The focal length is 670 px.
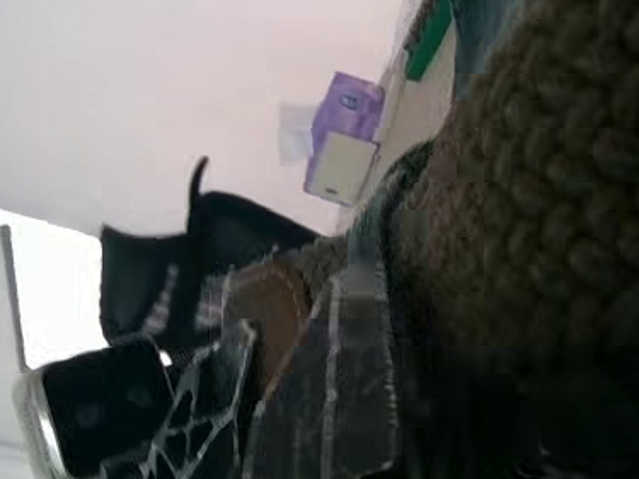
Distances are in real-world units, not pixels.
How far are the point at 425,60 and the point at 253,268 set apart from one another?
495mm

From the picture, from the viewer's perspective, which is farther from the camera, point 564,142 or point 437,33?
point 437,33

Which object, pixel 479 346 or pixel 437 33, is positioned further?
pixel 437 33

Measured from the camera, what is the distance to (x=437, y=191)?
84 mm

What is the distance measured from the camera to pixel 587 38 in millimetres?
68

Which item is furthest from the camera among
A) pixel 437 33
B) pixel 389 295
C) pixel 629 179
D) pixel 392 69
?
pixel 392 69

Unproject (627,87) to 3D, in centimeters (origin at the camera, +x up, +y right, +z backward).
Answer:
(1.6, 3.2, -6.7)

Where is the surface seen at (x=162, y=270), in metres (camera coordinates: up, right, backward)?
(-0.049, -0.253, -1.123)

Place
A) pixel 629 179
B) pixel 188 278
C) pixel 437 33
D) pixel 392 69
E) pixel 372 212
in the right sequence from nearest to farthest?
pixel 629 179
pixel 372 212
pixel 437 33
pixel 392 69
pixel 188 278

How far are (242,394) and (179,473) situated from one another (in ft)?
0.100

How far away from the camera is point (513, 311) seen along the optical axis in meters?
0.071

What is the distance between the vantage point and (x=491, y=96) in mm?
76

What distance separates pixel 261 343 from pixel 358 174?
2.081 ft

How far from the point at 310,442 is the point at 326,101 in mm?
720

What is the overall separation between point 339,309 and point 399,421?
0.020 meters

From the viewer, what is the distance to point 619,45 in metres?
0.067

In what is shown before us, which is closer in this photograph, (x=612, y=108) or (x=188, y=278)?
(x=612, y=108)

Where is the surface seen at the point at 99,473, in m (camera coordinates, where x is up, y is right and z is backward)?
(-0.073, -0.069, -0.220)

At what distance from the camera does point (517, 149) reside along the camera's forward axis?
72 mm

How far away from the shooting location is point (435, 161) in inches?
3.46

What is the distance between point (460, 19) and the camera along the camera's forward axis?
1.438ft

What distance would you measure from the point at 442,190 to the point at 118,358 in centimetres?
18.0

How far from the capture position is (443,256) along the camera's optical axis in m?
0.080
